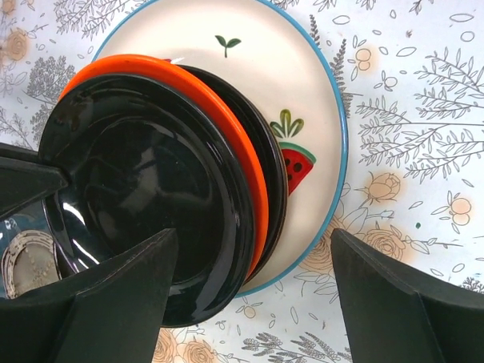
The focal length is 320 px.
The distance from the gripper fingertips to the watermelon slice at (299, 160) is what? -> It's 6.9 cm.
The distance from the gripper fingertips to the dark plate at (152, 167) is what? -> It's 7.5 cm.
